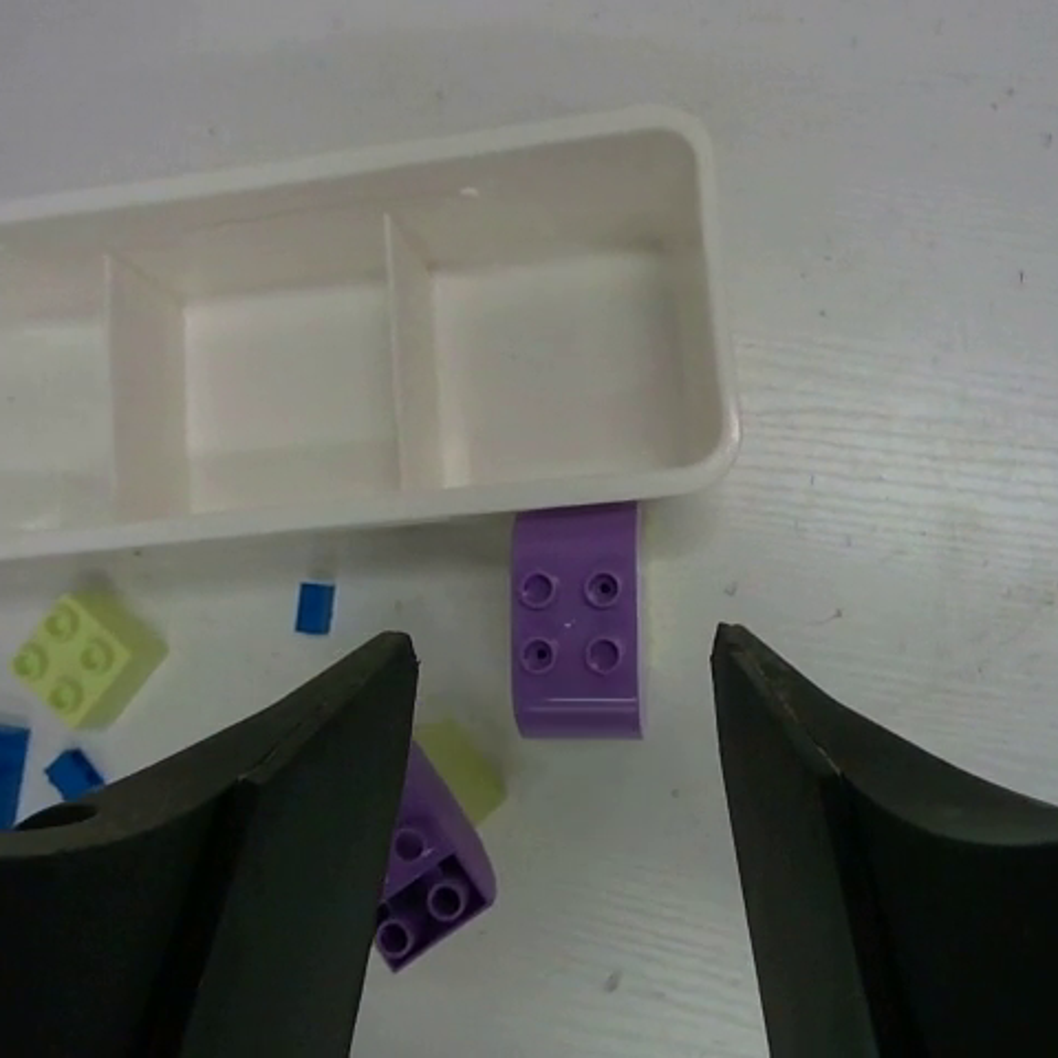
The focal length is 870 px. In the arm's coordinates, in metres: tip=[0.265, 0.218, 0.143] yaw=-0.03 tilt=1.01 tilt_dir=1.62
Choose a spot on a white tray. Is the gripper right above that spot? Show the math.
White tray: at (468, 325)
Spot straight below the gripper: (603, 648)
Gap right in the picture: about -0.048 m
Gap up in the picture: about 0.102 m
Picture right, in the arm's axes = (cos(yaw), sin(yaw)) = (cos(-0.03), sin(-0.03)) = (1.000, -0.030)
Picture up, in the arm's axes = (-sin(yaw), cos(yaw)) = (0.030, 1.000)
Move = gap right * picture right + gap up * picture up = -0.048 * (1.000, -0.030) + 0.102 * (0.030, 1.000) = (-0.045, 0.103) m
Goal = tip + move = (0.265, 0.218) + (-0.045, 0.103) = (0.220, 0.321) m
Length of the move = sqrt((-0.045)^2 + 0.103^2) = 0.112 m
Lined up (within 0.02 m)? 0.112 >= 0.02, so no
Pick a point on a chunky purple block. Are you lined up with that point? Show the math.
Chunky purple block: at (576, 552)
Spot straight below the gripper: (603, 648)
Gap right in the picture: about -0.007 m
Gap up in the picture: about 0.023 m
Picture right, in the arm's axes = (cos(yaw), sin(yaw)) = (cos(-0.03), sin(-0.03)) = (1.000, -0.030)
Picture up, in the arm's axes = (-sin(yaw), cos(yaw)) = (0.030, 1.000)
Move = gap right * picture right + gap up * picture up = -0.007 * (1.000, -0.030) + 0.023 * (0.030, 1.000) = (-0.006, 0.023) m
Goal = tip + move = (0.265, 0.218) + (-0.006, 0.023) = (0.259, 0.241) m
Length of the move = sqrt((-0.006)^2 + 0.023^2) = 0.024 m
Lined up (within 0.02 m)? 0.024 >= 0.02, so no
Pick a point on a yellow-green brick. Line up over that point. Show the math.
Yellow-green brick: at (91, 655)
Spot straight below the gripper: (603, 648)
Gap right in the picture: about -0.165 m
Gap up in the picture: about -0.001 m
Picture right, in the arm's axes = (cos(yaw), sin(yaw)) = (cos(-0.03), sin(-0.03)) = (1.000, -0.030)
Picture up, in the arm's axes = (-sin(yaw), cos(yaw)) = (0.030, 1.000)
Move = gap right * picture right + gap up * picture up = -0.165 * (1.000, -0.030) + (-0.001) * (0.030, 1.000) = (-0.165, 0.004) m
Goal = tip + move = (0.265, 0.218) + (-0.165, 0.004) = (0.100, 0.222) m
Length of the move = sqrt((-0.165)^2 + 0.004^2) = 0.165 m
Lined up to begin with (within 0.02 m)? 0.165 >= 0.02, so no
